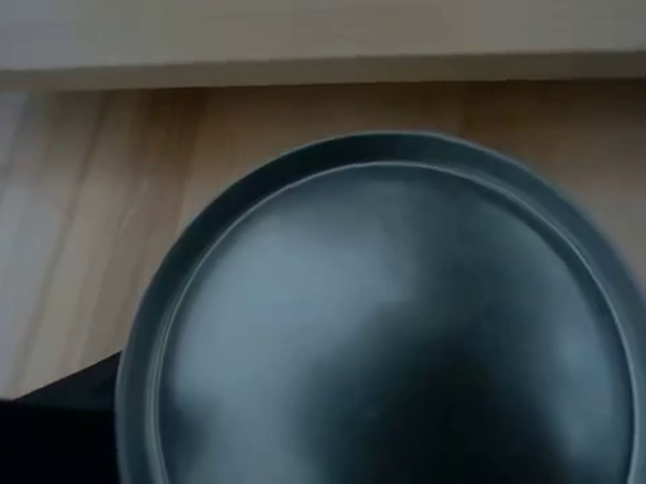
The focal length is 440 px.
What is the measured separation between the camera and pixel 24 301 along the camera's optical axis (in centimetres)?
18.3

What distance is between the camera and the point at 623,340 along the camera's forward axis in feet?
0.23

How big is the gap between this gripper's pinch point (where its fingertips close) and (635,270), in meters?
0.09

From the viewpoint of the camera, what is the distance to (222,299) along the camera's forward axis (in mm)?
83

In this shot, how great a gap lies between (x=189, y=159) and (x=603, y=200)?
164 mm

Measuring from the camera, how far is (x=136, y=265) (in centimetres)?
17.8

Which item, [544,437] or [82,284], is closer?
[544,437]

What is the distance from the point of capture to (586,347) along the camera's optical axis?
0.07 m

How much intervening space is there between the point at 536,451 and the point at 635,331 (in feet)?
0.09

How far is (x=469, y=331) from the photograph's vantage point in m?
0.07

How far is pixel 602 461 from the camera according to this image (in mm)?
65

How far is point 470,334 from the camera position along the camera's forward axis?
0.07 meters

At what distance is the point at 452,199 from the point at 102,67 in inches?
5.31

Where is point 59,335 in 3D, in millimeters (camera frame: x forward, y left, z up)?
(175, 101, -36)

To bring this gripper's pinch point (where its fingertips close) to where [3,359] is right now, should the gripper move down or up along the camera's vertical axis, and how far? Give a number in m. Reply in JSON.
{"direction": "down", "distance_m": 0.025}

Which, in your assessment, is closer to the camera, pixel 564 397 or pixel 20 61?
pixel 564 397

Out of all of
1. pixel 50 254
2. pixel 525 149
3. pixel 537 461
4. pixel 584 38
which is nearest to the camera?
pixel 537 461

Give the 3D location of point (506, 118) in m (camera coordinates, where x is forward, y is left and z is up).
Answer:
(0.166, -0.073, 0.049)

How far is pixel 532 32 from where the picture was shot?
0.12m

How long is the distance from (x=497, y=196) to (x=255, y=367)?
0.06m

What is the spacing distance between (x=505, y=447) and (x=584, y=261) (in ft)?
0.11

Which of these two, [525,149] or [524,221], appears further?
[525,149]

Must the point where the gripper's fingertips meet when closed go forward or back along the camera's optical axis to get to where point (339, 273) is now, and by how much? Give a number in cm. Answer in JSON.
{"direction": "back", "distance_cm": 2.6}

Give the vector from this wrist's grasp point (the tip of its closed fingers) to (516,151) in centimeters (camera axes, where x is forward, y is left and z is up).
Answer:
(5.3, -5.5, 5.5)

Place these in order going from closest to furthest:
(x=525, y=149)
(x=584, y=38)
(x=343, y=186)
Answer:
(x=343, y=186)
(x=584, y=38)
(x=525, y=149)

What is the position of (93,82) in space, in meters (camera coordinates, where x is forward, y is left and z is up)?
(0.163, 0.082, 0.057)

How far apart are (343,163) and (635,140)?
0.435ft
